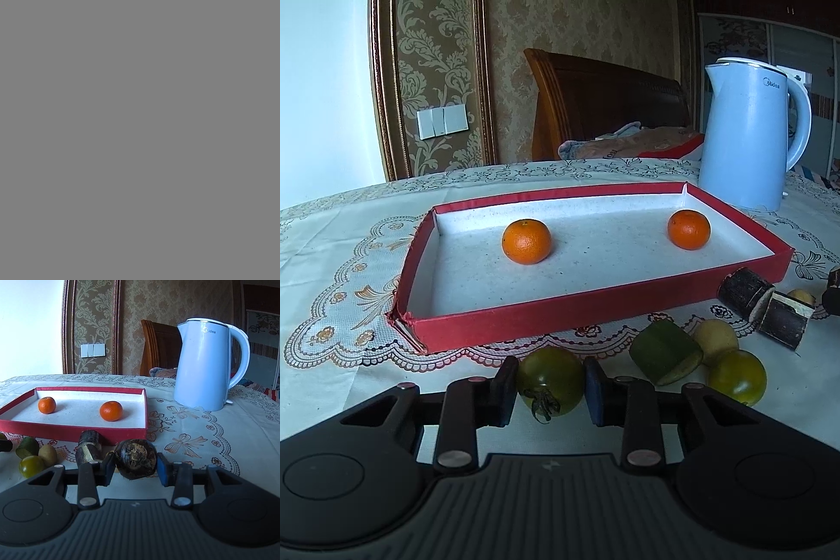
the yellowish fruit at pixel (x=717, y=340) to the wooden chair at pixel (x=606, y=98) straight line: 1533 mm
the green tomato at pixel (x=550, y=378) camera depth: 131 mm
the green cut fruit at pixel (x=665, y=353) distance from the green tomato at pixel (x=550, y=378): 67 mm
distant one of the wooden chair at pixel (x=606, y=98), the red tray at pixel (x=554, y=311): the wooden chair
